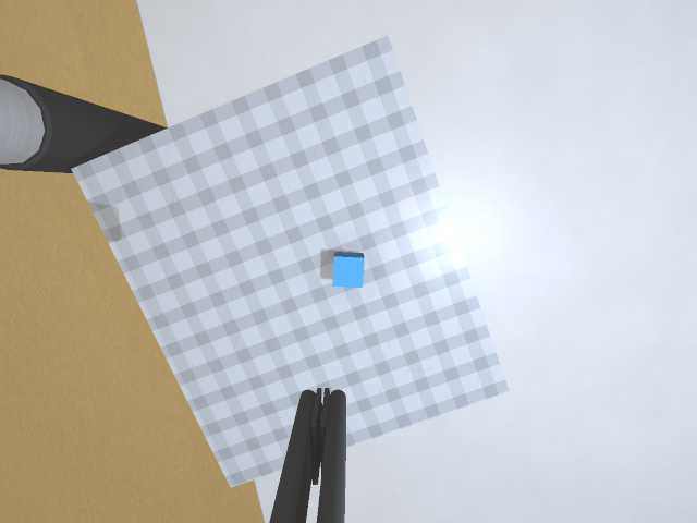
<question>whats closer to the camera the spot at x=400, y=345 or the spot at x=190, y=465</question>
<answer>spot at x=400, y=345</answer>
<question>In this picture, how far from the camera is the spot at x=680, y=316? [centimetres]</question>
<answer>43.9</answer>
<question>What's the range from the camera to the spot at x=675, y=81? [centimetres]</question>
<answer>39.5</answer>
